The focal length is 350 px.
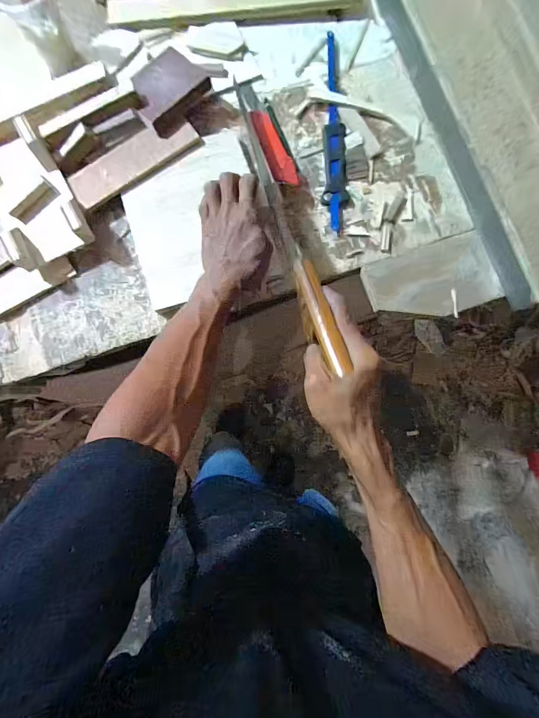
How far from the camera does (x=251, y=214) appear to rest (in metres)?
0.405

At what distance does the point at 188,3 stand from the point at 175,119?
8.45 inches

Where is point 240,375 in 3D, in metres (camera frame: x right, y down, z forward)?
(-0.104, 0.060, 1.257)

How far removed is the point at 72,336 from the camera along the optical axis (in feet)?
1.486

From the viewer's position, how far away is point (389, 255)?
1.562 feet

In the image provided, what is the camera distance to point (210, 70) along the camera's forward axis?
0.493 m

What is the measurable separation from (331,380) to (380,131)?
0.416 m

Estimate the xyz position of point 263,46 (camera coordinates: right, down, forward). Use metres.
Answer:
(-0.009, -0.460, 0.512)

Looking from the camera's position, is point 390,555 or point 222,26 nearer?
point 390,555

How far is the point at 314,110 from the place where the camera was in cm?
49.7

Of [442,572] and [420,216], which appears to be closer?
[442,572]

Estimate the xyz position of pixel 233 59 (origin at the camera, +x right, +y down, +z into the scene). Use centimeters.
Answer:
(-5.2, -43.4, 50.3)

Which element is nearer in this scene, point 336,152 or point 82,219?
point 82,219

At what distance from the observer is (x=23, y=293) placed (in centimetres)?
45.0

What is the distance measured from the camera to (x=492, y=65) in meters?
0.498

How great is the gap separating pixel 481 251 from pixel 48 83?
0.653 m

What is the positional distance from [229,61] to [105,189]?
26.5 centimetres

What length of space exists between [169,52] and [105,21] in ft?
0.441

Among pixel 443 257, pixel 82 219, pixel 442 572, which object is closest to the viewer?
pixel 442 572

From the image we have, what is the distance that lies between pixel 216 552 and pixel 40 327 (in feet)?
1.189

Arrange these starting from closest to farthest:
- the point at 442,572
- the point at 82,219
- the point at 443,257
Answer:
1. the point at 442,572
2. the point at 82,219
3. the point at 443,257

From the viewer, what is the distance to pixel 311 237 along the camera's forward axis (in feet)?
1.564

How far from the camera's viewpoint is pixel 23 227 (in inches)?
17.23
